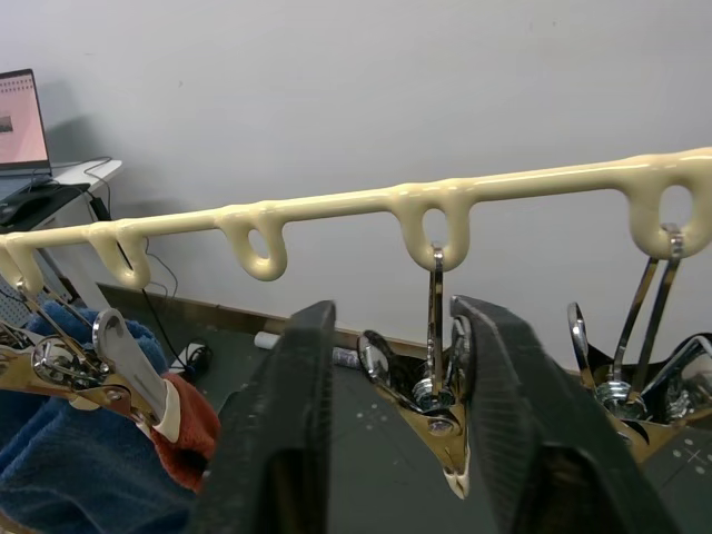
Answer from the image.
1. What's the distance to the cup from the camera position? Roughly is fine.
I can't tell, because I don't see any cup.
